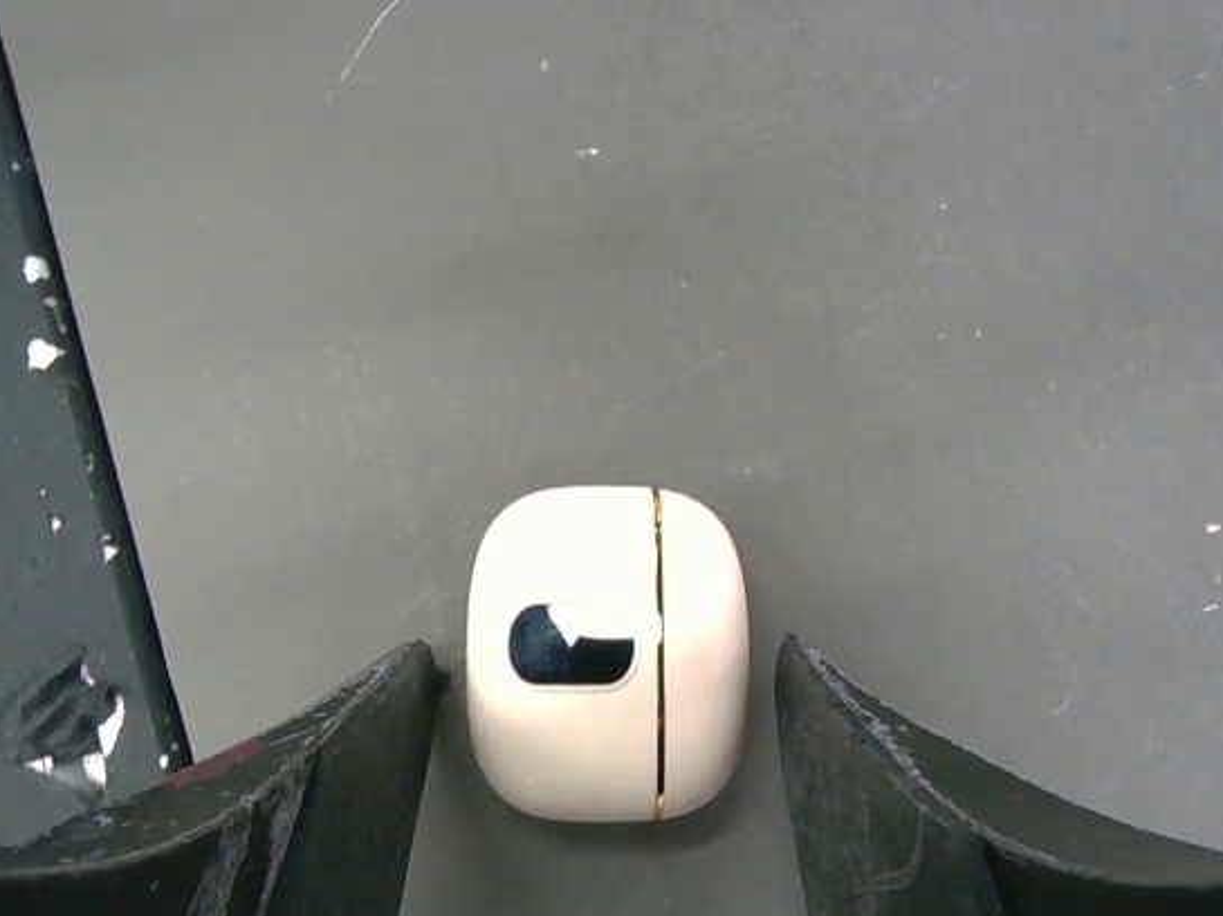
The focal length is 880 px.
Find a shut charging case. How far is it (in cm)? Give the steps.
Location: (609, 654)
Edges: (608, 488), (608, 820)
Size in pixels = 820 - 488 = 332 px
Real size ≈ 5.2 cm
Depth = focal length × real size / size in pixels = 880 × 5.2 / 332 = 13.8 cm
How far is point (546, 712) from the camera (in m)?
0.131
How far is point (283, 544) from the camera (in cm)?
15.5
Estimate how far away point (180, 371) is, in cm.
15.9
